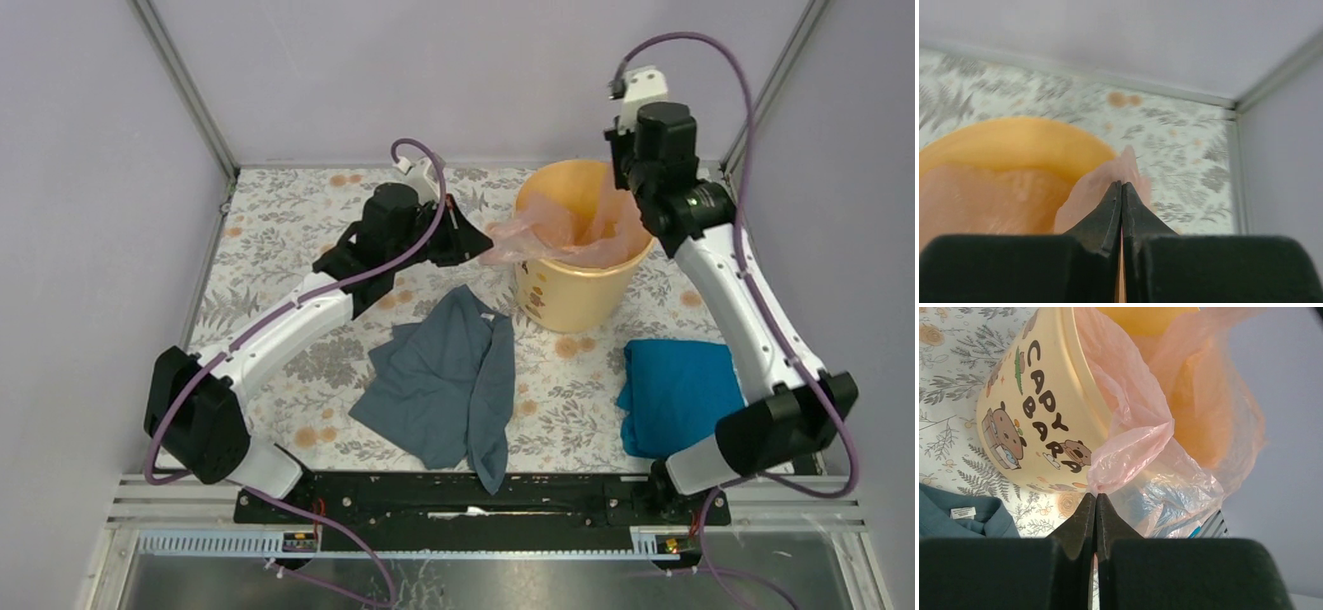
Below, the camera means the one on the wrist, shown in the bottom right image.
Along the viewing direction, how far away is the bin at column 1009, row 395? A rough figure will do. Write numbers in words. twenty-five centimetres
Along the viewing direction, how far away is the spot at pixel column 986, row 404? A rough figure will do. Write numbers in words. thirty centimetres
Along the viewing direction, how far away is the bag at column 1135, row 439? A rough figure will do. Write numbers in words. sixteen centimetres
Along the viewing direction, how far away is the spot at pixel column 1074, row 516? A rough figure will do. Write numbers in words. ten centimetres
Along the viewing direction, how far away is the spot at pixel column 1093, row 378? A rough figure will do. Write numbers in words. nineteen centimetres
